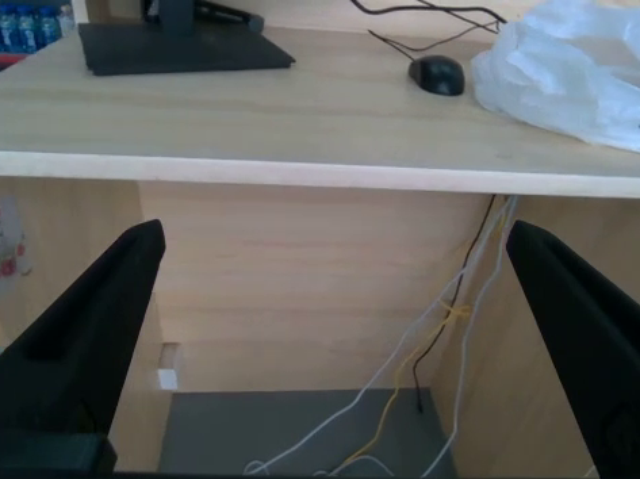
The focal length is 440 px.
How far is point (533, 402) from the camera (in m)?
0.832
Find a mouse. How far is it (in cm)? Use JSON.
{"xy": [435, 69], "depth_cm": 49.3}
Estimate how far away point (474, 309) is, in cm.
102.6
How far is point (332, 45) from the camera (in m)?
0.612
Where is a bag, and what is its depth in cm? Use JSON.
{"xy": [606, 88], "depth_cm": 34.4}
